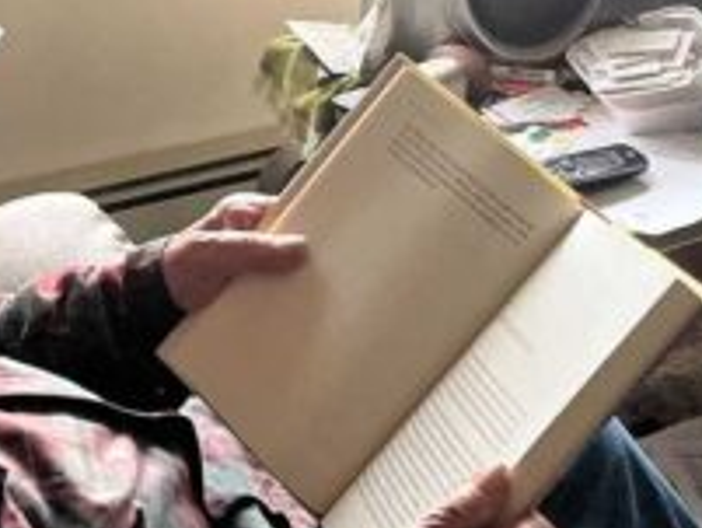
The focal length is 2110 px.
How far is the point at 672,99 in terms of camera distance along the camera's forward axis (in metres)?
2.09

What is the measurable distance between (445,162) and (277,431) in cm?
20

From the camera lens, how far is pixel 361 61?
2271 mm

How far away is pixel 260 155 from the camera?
2767mm

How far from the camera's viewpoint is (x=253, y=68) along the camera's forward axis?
2724 mm

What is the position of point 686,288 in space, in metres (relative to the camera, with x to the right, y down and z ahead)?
(0.19, 0.01, 1.22)

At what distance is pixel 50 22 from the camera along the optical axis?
2546mm

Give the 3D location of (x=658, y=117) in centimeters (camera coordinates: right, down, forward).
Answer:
(30, -14, 210)

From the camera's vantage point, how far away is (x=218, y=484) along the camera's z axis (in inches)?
55.1

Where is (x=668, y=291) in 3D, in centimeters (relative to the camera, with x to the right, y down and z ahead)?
(18, 2, 122)

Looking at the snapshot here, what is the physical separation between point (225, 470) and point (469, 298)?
0.21 m

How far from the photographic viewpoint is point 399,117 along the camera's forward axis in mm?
1396

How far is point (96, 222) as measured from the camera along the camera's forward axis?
1690 millimetres

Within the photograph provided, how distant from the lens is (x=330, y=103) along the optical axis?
223 cm

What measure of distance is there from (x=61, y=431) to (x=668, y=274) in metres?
0.39

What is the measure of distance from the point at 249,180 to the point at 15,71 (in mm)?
373
